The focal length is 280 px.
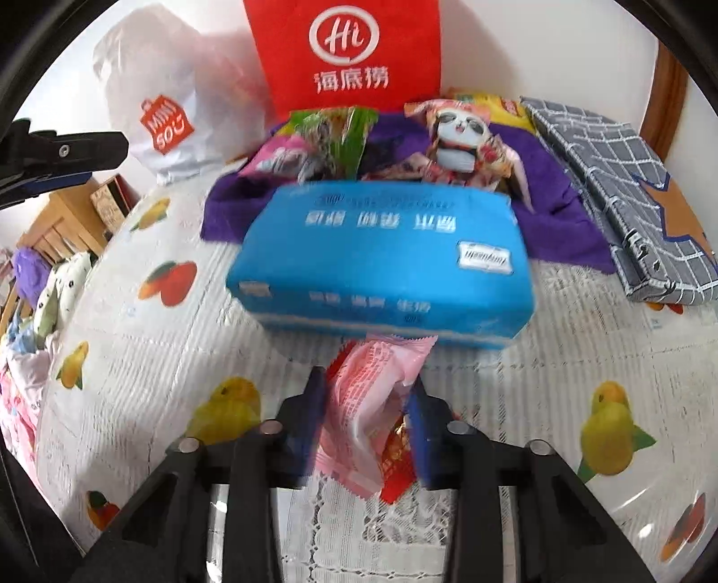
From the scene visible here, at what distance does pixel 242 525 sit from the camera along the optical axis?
4.0 cm

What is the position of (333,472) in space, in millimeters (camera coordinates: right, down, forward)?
(-14, 73, 104)

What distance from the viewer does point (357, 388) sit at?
10.0cm

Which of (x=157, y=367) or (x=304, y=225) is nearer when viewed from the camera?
(x=304, y=225)

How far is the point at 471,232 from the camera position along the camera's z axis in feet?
0.408

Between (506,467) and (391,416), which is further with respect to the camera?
(391,416)

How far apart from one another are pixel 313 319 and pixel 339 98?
0.309 m

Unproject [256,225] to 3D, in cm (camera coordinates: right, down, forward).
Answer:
(-6.3, -4.6, 14.8)

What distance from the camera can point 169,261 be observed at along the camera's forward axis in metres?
0.233

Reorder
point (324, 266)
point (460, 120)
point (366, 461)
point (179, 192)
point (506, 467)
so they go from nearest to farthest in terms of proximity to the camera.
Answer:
point (506, 467) < point (366, 461) < point (324, 266) < point (460, 120) < point (179, 192)

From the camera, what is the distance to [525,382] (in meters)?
0.138

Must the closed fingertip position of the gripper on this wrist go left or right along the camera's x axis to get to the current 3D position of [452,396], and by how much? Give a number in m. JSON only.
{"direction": "right", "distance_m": 0.047}

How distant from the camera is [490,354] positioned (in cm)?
15.1

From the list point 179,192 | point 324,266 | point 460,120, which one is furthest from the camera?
point 179,192

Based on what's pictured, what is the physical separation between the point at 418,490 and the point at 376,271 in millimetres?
109

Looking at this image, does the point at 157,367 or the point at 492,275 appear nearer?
the point at 492,275

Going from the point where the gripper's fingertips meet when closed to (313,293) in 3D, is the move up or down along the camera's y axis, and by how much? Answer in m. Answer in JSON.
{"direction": "up", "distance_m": 0.042}

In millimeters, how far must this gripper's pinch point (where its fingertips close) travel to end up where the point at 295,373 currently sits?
52

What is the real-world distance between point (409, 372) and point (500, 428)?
0.074m

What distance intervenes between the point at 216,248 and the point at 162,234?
0.116m

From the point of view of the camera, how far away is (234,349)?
0.171m

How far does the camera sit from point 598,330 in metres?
0.146

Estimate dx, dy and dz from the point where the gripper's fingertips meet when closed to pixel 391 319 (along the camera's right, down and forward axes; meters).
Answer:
(0.012, -0.029, 0.003)

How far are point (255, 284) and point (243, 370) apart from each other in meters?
0.066

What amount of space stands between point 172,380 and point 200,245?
5.59 inches

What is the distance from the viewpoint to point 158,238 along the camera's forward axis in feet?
0.861

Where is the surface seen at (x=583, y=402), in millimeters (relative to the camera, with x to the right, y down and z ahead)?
(135, 60, 124)
